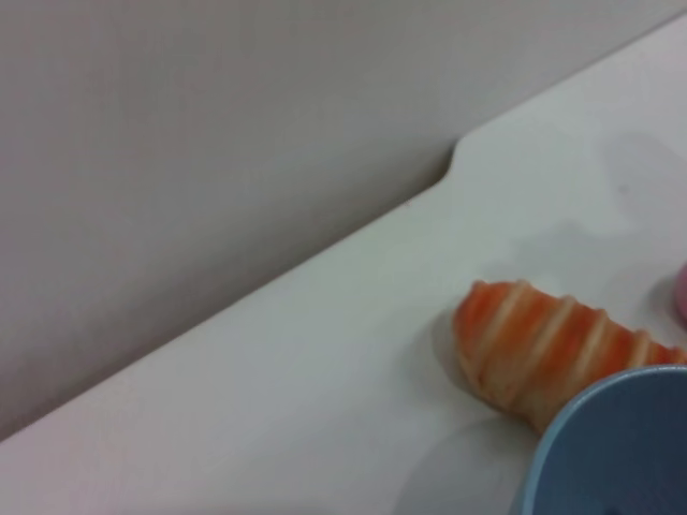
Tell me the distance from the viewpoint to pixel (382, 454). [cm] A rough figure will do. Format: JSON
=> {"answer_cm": 27}
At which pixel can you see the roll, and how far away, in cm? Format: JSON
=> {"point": [542, 343], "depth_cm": 28}
